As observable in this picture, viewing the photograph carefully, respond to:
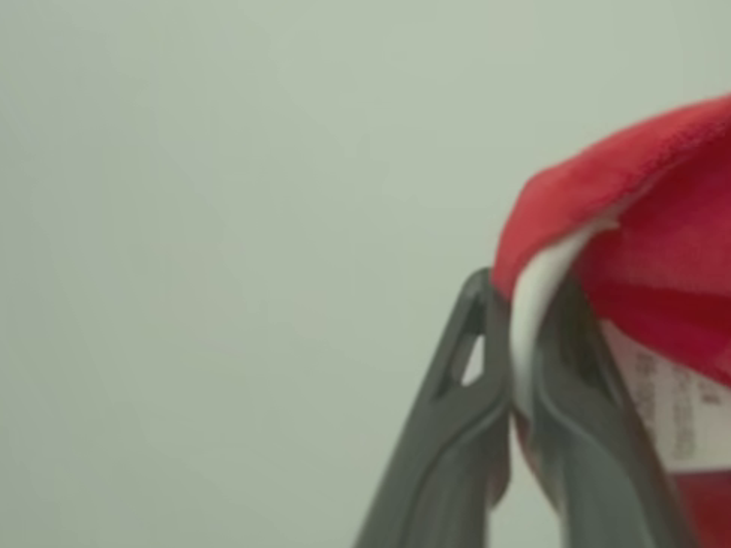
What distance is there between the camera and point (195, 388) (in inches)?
23.92

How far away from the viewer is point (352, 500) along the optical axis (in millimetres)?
612

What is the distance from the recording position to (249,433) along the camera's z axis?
0.60m

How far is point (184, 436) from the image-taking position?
0.61 metres

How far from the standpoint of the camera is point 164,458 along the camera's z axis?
0.61m

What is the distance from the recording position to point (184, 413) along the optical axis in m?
0.61
